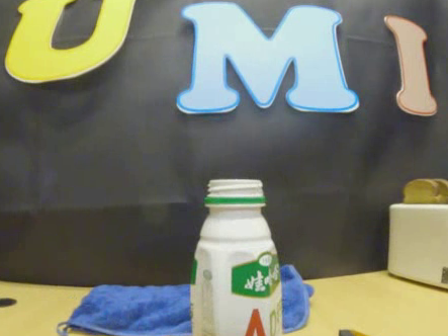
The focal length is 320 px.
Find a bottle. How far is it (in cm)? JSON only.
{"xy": [236, 295], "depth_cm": 18.5}
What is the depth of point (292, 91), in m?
0.618
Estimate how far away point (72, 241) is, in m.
0.557
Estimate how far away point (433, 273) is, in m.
0.495
